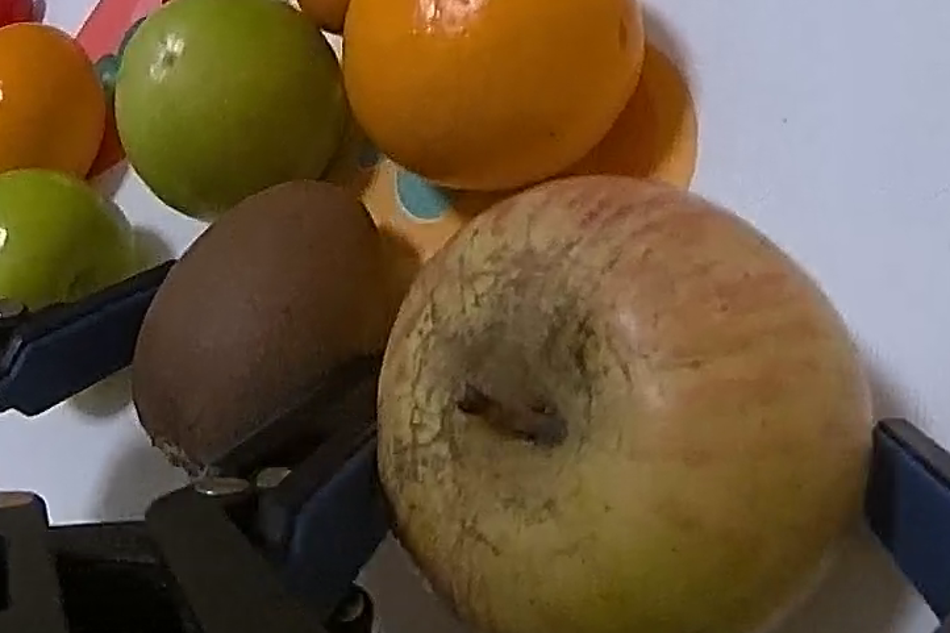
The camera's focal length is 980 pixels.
To fit around the apple at (625, 407), the fingers should spread 6 cm.
